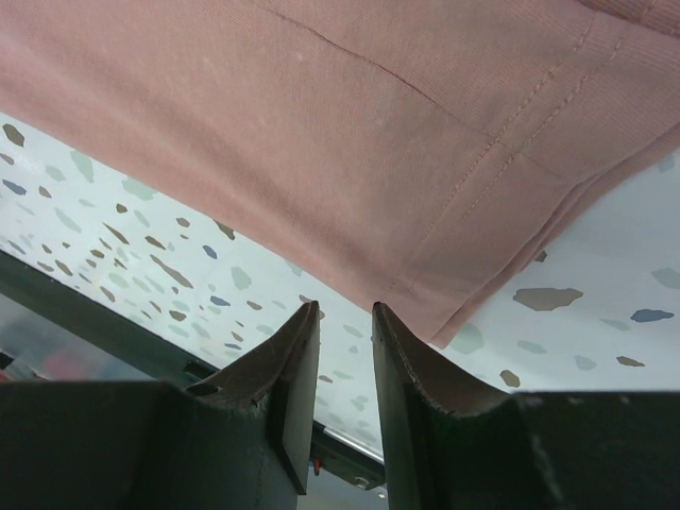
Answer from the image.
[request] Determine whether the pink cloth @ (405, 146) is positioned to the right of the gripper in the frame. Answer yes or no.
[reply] yes
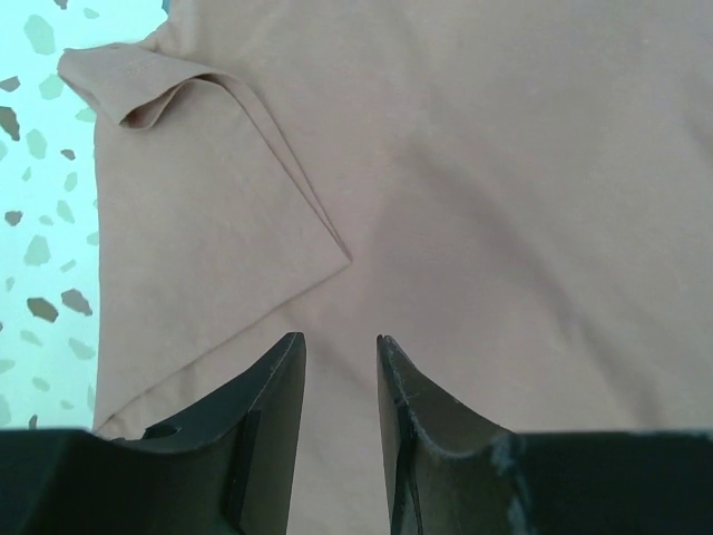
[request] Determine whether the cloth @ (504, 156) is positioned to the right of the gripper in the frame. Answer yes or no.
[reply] yes
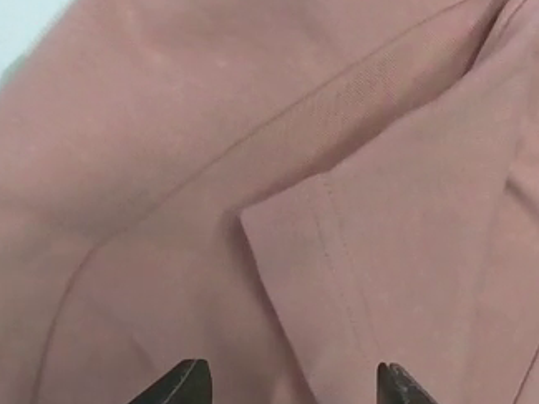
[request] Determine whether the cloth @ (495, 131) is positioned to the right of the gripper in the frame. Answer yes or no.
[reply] yes
